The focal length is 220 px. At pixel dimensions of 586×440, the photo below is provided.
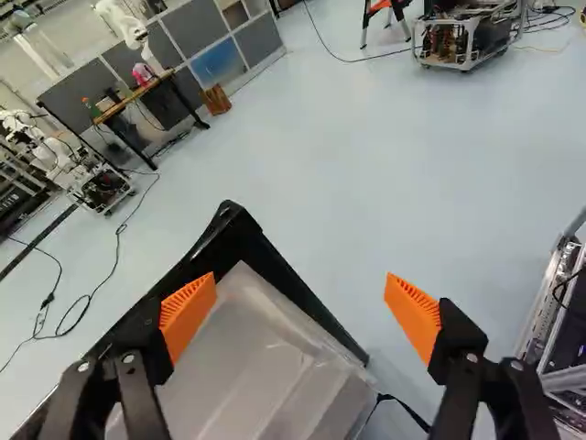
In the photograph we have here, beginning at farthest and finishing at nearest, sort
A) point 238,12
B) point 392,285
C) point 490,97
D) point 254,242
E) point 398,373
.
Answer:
point 238,12, point 490,97, point 398,373, point 254,242, point 392,285

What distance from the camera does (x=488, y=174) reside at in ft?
3.415

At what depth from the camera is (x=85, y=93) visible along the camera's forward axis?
246.2 cm

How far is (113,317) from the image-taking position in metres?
1.389

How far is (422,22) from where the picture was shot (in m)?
1.562

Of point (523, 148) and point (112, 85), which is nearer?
point (523, 148)

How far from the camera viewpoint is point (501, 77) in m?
1.441

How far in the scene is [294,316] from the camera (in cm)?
25.4

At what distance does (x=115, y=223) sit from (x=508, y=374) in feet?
9.680

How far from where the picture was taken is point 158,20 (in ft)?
8.567

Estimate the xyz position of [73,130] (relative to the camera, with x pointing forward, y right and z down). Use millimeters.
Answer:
(2500, -2707, -1171)

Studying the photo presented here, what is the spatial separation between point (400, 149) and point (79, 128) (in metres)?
3.579

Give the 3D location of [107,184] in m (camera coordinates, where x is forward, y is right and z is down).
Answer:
(2.367, -2.142, -0.492)

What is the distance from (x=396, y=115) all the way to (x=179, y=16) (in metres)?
3.186

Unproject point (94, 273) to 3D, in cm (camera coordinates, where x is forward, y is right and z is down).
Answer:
(179.9, -174.1, 37.0)

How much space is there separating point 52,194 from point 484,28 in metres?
6.358

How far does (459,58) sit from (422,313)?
2.179 meters

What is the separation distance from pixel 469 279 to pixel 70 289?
9.107ft

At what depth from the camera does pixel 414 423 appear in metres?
0.626

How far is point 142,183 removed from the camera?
263.9 centimetres

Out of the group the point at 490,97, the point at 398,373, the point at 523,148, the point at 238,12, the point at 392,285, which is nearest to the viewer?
the point at 392,285

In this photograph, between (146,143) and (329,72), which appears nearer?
(329,72)

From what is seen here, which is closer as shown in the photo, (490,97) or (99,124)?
(490,97)
